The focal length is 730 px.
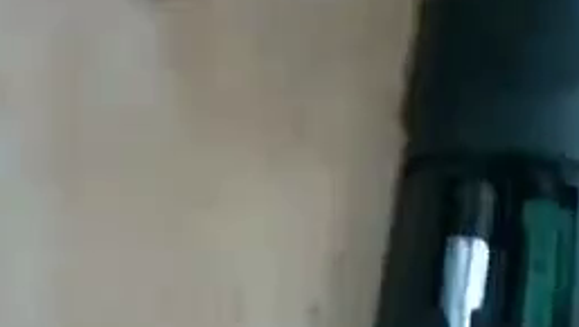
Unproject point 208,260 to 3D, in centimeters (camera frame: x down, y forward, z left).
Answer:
(2.1, 16.3, 1.7)

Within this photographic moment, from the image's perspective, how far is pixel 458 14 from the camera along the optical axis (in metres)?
0.147

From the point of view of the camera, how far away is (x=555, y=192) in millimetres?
122

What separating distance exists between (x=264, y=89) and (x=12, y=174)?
0.201ft

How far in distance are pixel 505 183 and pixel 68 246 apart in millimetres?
98

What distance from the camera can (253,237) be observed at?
0.163 meters

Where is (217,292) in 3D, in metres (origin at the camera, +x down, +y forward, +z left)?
(0.028, 0.159, 0.015)

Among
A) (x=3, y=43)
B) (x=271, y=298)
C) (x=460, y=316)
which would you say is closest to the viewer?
(x=460, y=316)

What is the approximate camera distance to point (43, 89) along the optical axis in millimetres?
190

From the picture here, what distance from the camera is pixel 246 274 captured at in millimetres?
160

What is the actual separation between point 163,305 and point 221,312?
13mm

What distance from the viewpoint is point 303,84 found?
0.179 meters

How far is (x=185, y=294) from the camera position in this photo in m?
0.160

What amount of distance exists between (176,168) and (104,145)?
0.019 meters

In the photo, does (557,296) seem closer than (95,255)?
Yes

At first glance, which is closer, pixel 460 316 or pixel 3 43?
pixel 460 316

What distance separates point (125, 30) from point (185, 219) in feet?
0.182

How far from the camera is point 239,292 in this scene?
158mm

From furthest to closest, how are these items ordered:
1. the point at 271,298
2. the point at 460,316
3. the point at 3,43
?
1. the point at 3,43
2. the point at 271,298
3. the point at 460,316

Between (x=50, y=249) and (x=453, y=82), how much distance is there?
0.315 feet

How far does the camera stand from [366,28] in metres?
0.183

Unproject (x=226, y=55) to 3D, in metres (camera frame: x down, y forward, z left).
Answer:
(-0.026, 0.186, 0.015)
